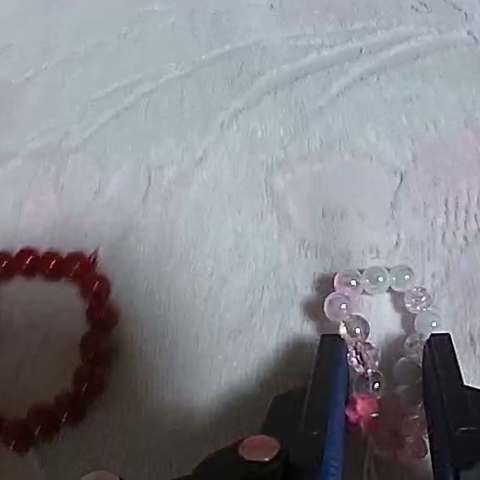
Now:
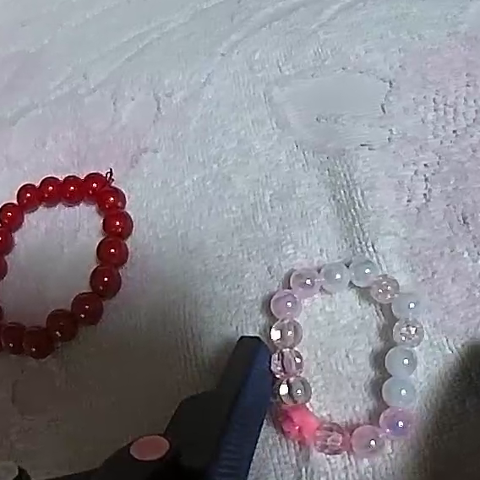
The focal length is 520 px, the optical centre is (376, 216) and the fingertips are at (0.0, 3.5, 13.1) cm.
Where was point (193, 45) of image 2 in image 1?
[190, 107]
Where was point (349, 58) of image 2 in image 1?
[358, 143]
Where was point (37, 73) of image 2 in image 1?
[19, 114]
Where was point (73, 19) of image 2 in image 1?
[61, 51]
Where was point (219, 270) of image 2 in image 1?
[215, 376]
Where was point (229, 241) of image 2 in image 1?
[224, 346]
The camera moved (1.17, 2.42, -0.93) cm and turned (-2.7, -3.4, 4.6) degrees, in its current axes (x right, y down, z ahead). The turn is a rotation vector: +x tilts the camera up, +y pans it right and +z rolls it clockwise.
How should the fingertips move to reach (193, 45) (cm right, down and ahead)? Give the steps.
In image 1: (190, 107)
Lens distortion: too large to triangulate
Estimated depth ≈ 19.1 cm
Right of the camera ≈ -7.3 cm
Down from the camera ≈ -6.9 cm
From the fingertips = (right, down, depth) - fingertips = (-7.3, -6.9, 19.1) - (0.0, 3.5, 13.1) = (-7.3, -10.4, 6.0) cm
Between the fingers? no
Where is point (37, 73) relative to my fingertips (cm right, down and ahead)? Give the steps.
In image 1: (19, 114)
Lens distortion: too large to triangulate
Estimated depth ≈ 18.7 cm
Right of the camera ≈ -14.9 cm
Down from the camera ≈ -6.3 cm
From the fingertips = (right, down, depth) - fingertips = (-14.9, -6.3, 18.7) - (0.0, 3.5, 13.1) = (-14.9, -9.8, 5.6) cm
Between the fingers? no
